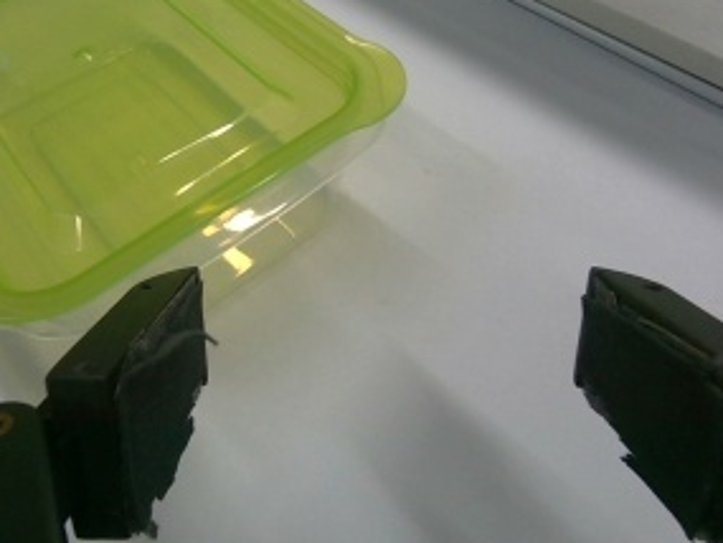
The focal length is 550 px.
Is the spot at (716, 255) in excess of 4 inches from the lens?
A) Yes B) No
A) Yes
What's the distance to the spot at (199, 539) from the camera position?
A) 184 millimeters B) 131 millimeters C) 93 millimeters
B) 131 millimeters
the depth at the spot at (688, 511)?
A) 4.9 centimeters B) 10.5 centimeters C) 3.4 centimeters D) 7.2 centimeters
D) 7.2 centimeters
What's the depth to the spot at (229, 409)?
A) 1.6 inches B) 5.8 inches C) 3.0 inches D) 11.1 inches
B) 5.8 inches
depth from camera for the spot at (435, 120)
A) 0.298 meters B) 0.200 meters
B) 0.200 meters
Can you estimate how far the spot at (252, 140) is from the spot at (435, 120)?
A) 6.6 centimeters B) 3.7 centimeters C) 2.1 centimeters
A) 6.6 centimeters
